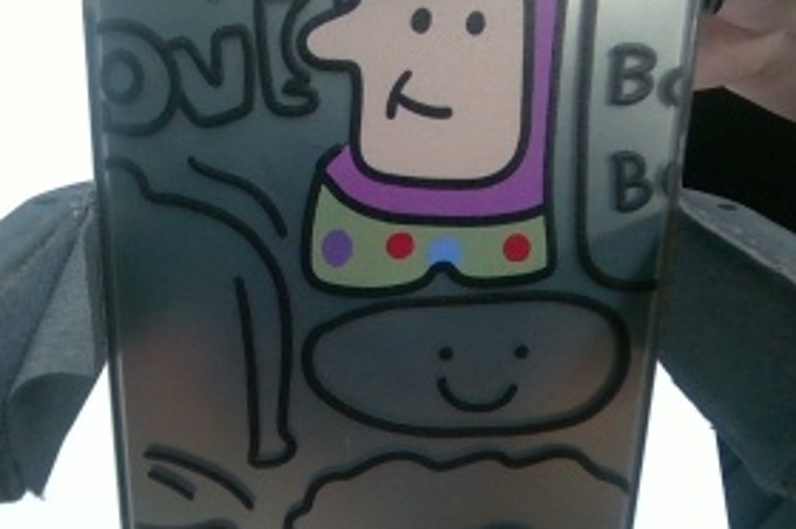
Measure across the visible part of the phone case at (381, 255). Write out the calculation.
Real span: about 7.1 cm
Edges: (106, 255), (658, 255)
Span in the image = 658 - 106 = 552 px
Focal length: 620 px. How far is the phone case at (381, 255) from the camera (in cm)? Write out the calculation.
Depth = focal length * real span / span in the image = 620 * 7.1 / 552 = 8.0 cm
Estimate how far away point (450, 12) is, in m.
0.072
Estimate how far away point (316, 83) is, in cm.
7.3
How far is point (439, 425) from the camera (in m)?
0.083
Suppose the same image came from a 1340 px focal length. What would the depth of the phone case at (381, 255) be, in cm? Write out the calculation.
Depth = focal length * real span / span in the image = 1340 * 7.1 / 552 = 17.2 cm
